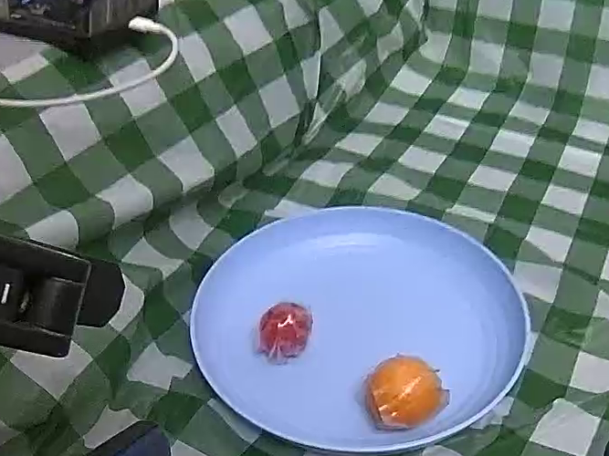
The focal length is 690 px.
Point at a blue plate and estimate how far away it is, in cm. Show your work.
Location: (385, 284)
Endpoints: (191, 330), (530, 330)
Size in the image = 530 - 191 = 339 px
Actual size ~ 19.8 cm
Distance = focal length * actual size / size in the image = 690 * 19.8 / 339 = 40.3 cm
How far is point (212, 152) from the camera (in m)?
0.45
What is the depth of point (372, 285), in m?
0.44
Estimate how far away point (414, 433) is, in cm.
35.2
